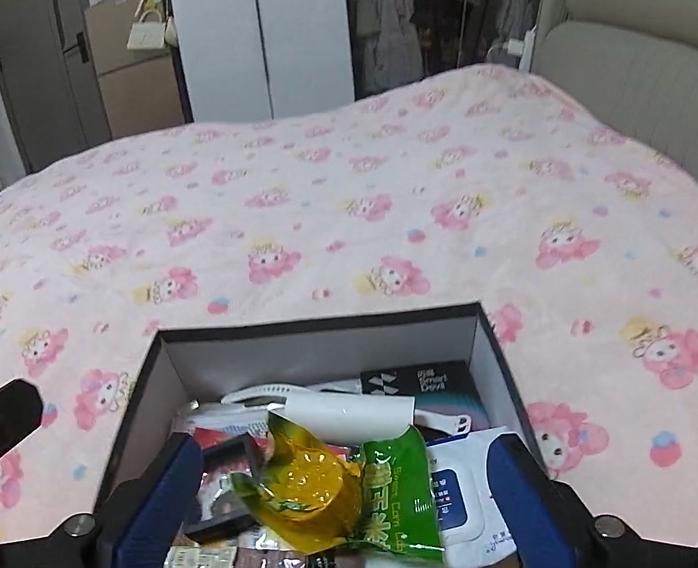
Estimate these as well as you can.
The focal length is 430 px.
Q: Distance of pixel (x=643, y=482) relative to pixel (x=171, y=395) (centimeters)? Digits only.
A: 41.7
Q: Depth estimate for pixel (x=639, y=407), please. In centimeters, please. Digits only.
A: 29.5
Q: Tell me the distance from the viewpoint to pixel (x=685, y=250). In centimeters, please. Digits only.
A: 43.1
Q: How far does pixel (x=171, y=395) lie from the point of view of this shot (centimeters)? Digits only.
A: 37.3
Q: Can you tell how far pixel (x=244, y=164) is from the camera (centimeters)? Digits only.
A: 95.6
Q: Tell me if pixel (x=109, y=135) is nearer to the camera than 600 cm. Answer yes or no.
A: Yes.
